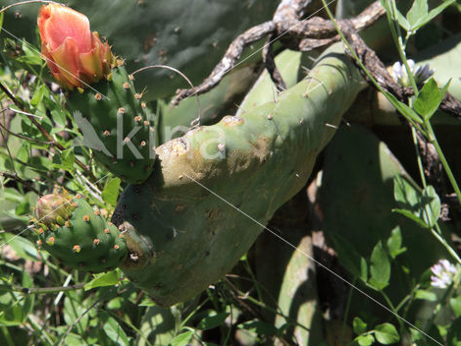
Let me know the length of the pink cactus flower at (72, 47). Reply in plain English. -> 6.4 cm.
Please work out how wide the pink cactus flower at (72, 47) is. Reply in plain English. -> It's about 4.1 cm across.
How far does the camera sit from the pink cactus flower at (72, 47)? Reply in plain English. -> Roughly 69.2 cm from the viewpoint.
